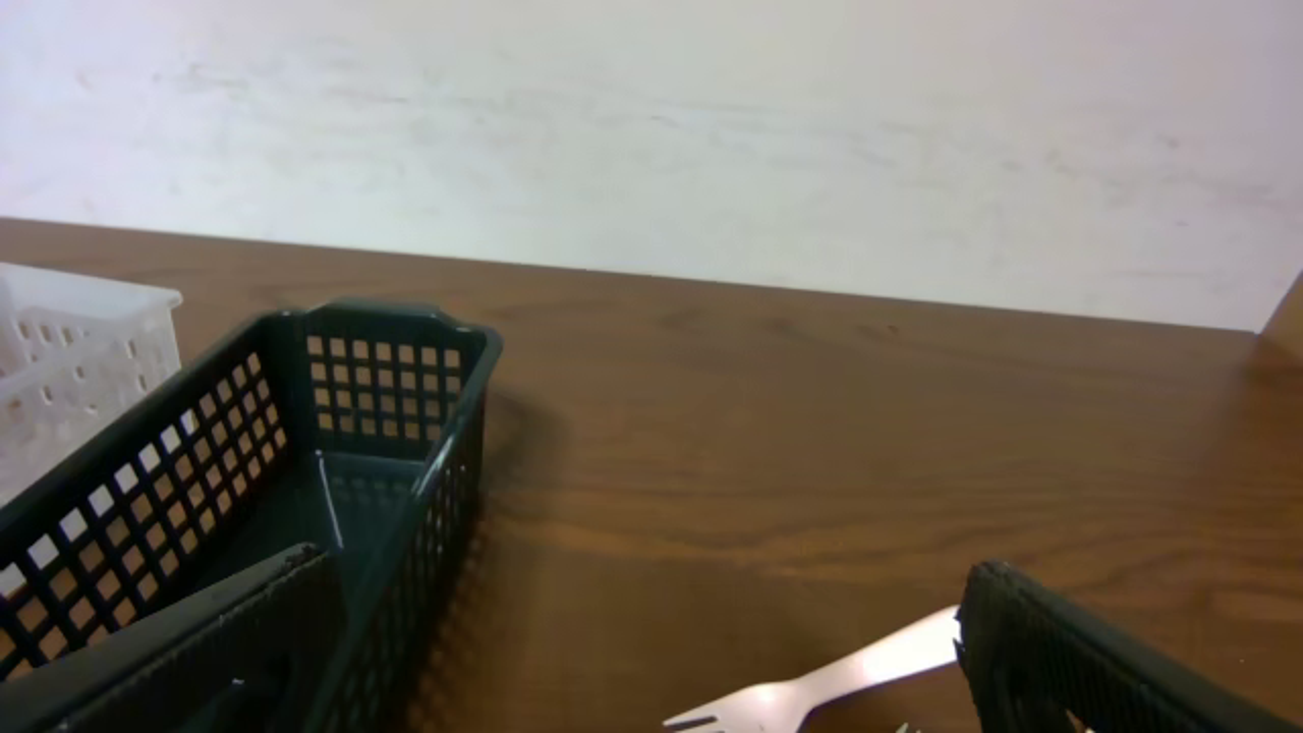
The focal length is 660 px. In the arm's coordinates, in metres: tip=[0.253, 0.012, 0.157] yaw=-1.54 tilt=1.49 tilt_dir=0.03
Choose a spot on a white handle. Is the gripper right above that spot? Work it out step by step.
White handle: at (917, 650)
Going straight down, the gripper lands: below the image
Error right in the image: about 0.122 m
Error up in the image: about 0.124 m
Image right, in the arm's axes = (cos(yaw), sin(yaw)) = (cos(-1.54), sin(-1.54)) = (0.031, -1.000)
Image up, in the arm's axes = (-sin(yaw), cos(yaw)) = (1.000, 0.031)
Move = error right * image right + error up * image up = 0.122 * (0.031, -1.000) + 0.124 * (1.000, 0.031) = (0.128, -0.118) m
New position = tip + move = (0.253, 0.012) + (0.128, -0.118) = (0.381, -0.106) m
Distance to move = sqrt(0.128^2 + (-0.118)^2) = 0.174 m
Lined up (within 0.02 m)? 0.174 >= 0.02, so no
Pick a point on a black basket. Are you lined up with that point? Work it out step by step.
Black basket: at (306, 440)
Going straight down, the gripper lands: below the image
Error right in the image: about -0.183 m
Error up in the image: about 0.227 m
Image right, in the arm's axes = (cos(yaw), sin(yaw)) = (cos(-1.54), sin(-1.54)) = (0.031, -1.000)
Image up, in the arm's axes = (-sin(yaw), cos(yaw)) = (1.000, 0.031)
Move = error right * image right + error up * image up = -0.183 * (0.031, -1.000) + 0.227 * (1.000, 0.031) = (0.221, 0.190) m
New position = tip + move = (0.253, 0.012) + (0.221, 0.190) = (0.474, 0.202) m
Distance to move = sqrt(0.221^2 + 0.190^2) = 0.291 m
Lined up (within 0.02 m)? 0.291 >= 0.02, so no
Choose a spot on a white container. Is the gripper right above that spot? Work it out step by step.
White container: at (78, 396)
Going straight down, the gripper lands: below the image
Error right in the image: about -0.245 m
Error up in the image: about 0.174 m
Image right, in the arm's axes = (cos(yaw), sin(yaw)) = (cos(-1.54), sin(-1.54)) = (0.031, -1.000)
Image up, in the arm's axes = (-sin(yaw), cos(yaw)) = (1.000, 0.031)
Move = error right * image right + error up * image up = -0.245 * (0.031, -1.000) + 0.174 * (1.000, 0.031) = (0.166, 0.250) m
New position = tip + move = (0.253, 0.012) + (0.166, 0.250) = (0.419, 0.262) m
Distance to move = sqrt(0.166^2 + 0.250^2) = 0.300 m
Lined up (within 0.02 m)? 0.300 >= 0.02, so no
